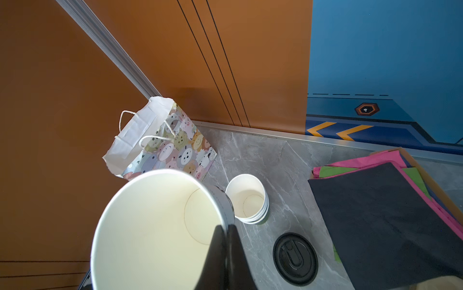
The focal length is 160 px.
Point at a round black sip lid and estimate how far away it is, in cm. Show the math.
Position in the image: (295, 256)
Edges: (277, 270), (313, 248)
Apparent span = sqrt((313 - 277)^2 + (270 - 248)^2) = 42 px
True span: about 8.6 cm
Distance = focal length * true span / apparent span = 160 * 8.6 / 42 = 32.8 cm
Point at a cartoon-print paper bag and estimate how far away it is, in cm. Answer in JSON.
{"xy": [160, 140], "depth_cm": 39.9}
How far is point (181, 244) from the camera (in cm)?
14.9
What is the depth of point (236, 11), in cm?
33.7
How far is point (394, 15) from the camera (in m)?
0.255
